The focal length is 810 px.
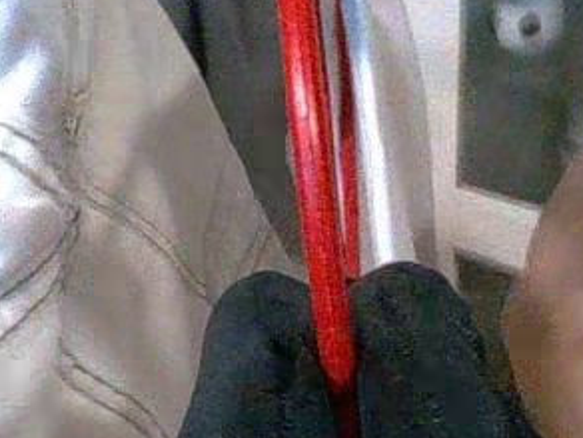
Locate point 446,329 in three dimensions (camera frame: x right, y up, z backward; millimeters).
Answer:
(15, -11, -78)

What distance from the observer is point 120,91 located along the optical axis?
0.250m

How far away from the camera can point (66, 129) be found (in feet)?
0.719

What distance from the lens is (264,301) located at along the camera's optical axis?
0.083 metres

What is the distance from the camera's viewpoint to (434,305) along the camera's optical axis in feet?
0.267

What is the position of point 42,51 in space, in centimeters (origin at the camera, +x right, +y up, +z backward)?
(-6.5, 4.4, -21.2)

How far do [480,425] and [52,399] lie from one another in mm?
151

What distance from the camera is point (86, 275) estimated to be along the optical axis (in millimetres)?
219

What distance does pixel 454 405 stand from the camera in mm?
66

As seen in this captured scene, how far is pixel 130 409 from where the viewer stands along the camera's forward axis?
8.86 inches

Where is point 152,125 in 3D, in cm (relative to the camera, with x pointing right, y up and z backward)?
(-4.5, 3.0, -26.3)

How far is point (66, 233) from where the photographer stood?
0.206 m

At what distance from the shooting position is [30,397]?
0.186 metres
